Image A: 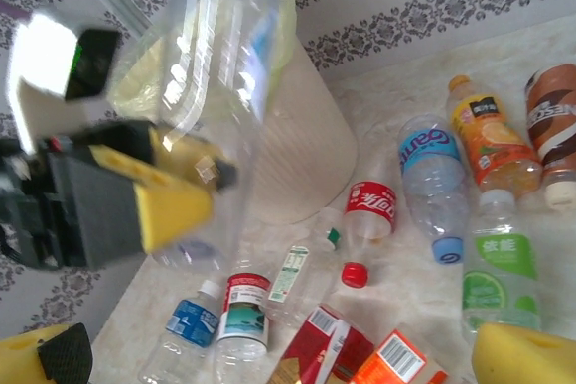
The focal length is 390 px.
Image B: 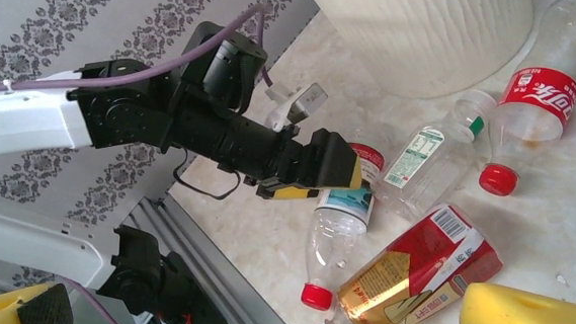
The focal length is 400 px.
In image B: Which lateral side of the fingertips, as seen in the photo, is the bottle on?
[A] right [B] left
A

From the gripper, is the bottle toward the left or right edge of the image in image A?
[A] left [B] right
B

